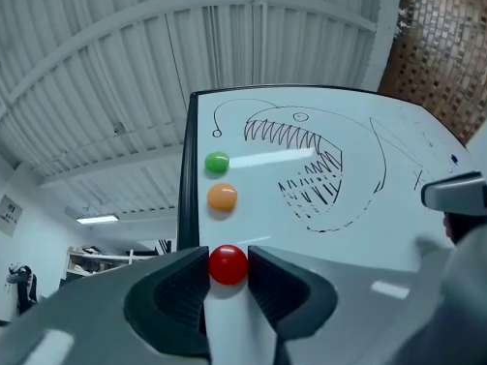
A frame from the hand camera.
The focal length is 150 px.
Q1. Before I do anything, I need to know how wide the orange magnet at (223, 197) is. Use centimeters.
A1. approx. 2.8 centimeters

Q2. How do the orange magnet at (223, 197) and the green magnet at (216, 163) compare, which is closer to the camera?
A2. the orange magnet

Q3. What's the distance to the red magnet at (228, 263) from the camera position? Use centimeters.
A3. approx. 9.9 centimeters

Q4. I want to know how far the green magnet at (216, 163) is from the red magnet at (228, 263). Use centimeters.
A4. approx. 10.6 centimeters

